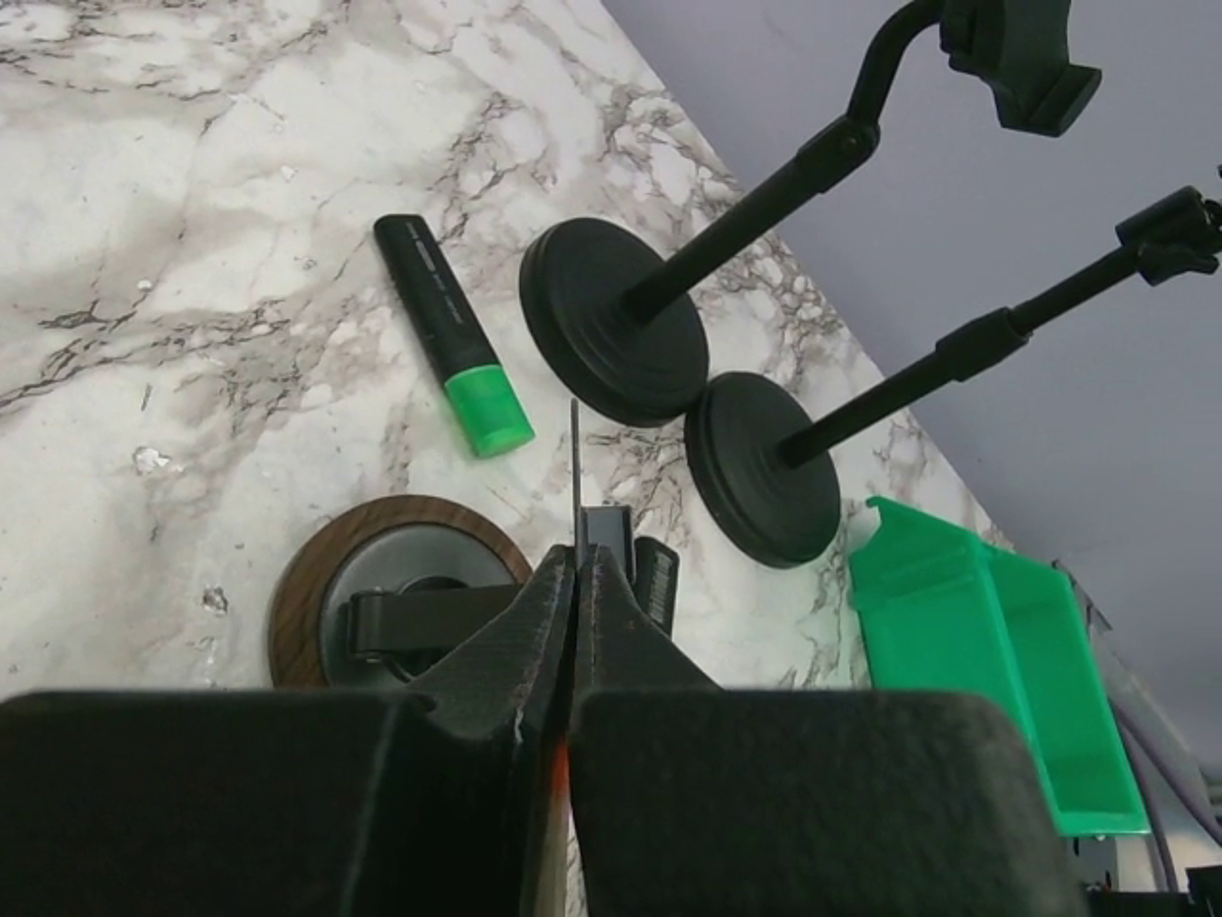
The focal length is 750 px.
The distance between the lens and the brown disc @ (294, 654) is 22cm.
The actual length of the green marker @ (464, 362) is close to 11cm.
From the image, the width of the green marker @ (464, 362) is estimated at 2cm.
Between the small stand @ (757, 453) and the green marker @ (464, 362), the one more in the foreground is the green marker.
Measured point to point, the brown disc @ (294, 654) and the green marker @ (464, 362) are 12cm apart.
